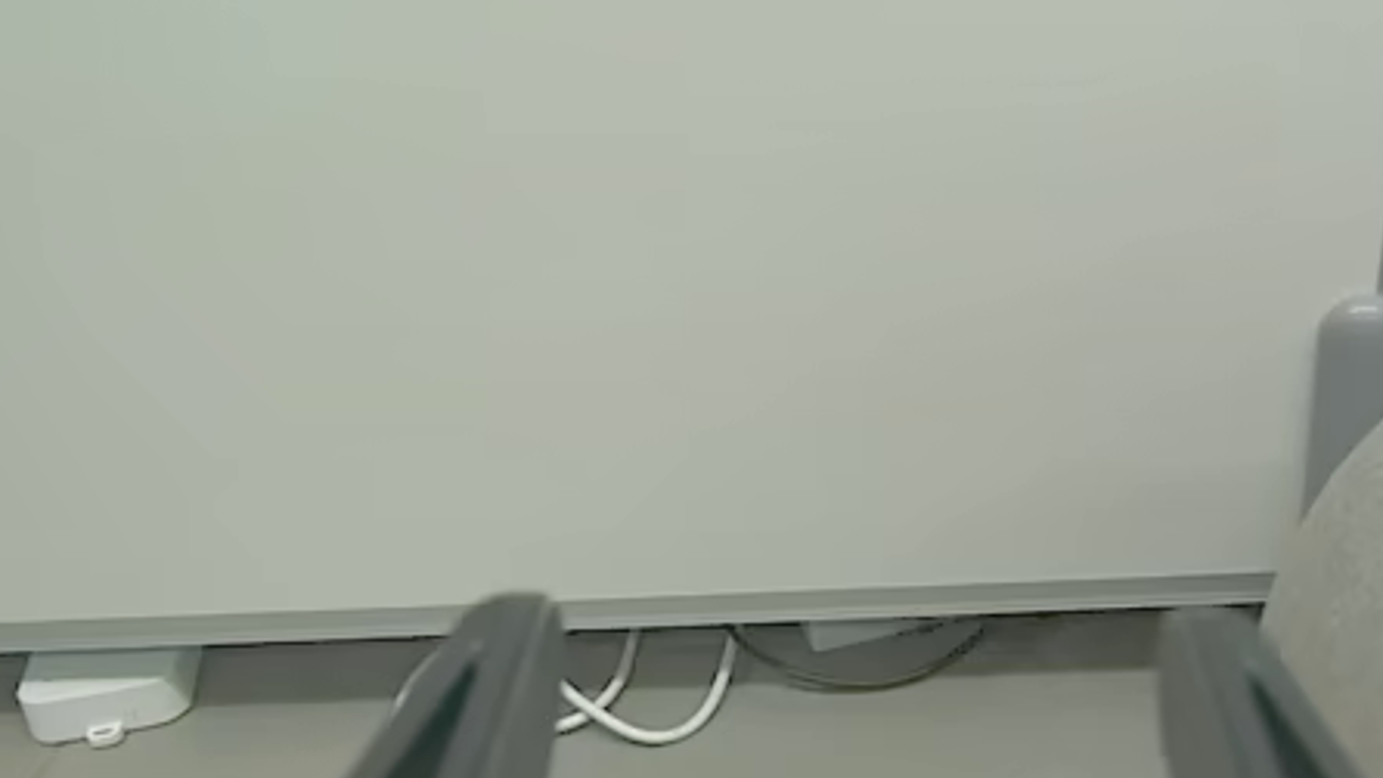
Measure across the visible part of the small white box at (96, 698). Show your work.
Actual size ≈ 9.8 cm
Edge pixels: (19, 702), (193, 694)
Size in the image = sqrt((193 - 19)^2 + (702 - 694)^2) = 174 px
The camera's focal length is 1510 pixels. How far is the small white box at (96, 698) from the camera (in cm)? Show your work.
Depth = focal length * actual size / size in the image = 1510 * 9.8 / 174 = 85.0 cm
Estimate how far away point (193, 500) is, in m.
0.808
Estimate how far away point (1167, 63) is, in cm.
66.4
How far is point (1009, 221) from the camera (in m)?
0.708
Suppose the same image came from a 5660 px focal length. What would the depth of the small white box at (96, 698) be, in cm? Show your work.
Depth = focal length * actual size / size in the image = 5660 * 9.8 / 174 = 318.8 cm
